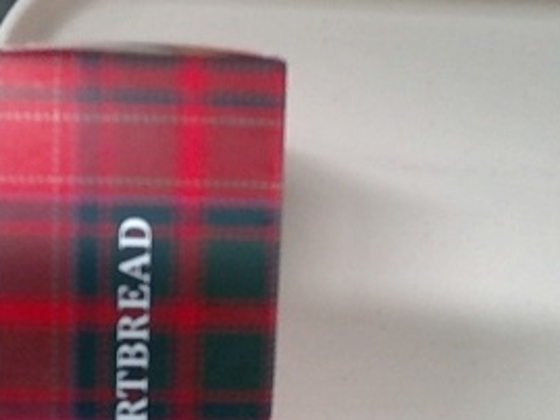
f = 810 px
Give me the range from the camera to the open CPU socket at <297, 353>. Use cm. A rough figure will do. No open CPU socket in view, so I can't say.
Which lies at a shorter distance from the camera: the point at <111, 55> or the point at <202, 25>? the point at <111, 55>
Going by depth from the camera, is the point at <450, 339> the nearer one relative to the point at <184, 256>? no
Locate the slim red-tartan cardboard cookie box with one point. <130, 385>
